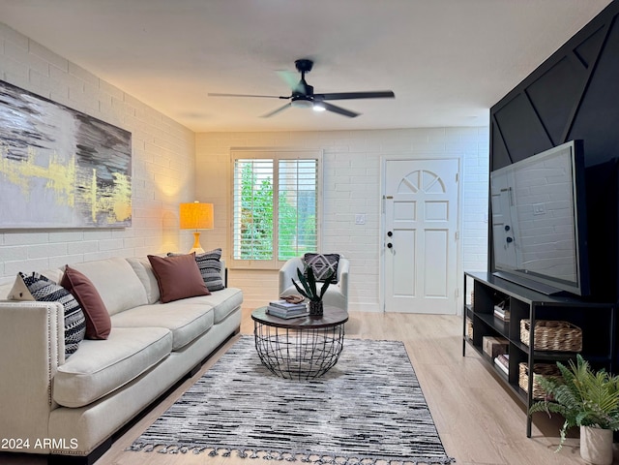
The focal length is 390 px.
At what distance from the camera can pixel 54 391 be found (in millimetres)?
1876

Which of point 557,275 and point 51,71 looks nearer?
point 557,275

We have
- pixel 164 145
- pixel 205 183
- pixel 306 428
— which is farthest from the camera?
pixel 205 183

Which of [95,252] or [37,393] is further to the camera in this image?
[95,252]

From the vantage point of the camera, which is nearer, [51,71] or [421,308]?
[51,71]

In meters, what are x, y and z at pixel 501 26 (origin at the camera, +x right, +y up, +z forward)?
(1.19, 1.27, 2.44)

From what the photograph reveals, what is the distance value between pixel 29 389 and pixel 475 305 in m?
3.17

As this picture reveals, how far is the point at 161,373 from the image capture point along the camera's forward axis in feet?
8.20

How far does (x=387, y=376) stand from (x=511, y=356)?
908 millimetres

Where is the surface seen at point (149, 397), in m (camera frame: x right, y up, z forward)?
(-0.96, -0.99, 2.37)

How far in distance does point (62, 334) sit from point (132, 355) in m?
0.39

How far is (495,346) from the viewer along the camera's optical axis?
296 cm

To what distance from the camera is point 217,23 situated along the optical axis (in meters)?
2.42

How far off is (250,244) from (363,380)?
9.66 feet

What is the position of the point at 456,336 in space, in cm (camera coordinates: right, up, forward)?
(156, -110, 418)

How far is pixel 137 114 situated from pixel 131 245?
4.38ft

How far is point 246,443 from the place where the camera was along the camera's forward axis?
2119 millimetres

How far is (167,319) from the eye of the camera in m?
2.83

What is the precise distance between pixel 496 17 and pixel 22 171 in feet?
10.3

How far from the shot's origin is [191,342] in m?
2.96

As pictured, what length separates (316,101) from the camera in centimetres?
309

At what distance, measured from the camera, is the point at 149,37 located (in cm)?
260

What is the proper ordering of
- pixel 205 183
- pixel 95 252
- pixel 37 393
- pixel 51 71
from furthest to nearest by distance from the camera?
pixel 205 183 > pixel 95 252 > pixel 51 71 > pixel 37 393
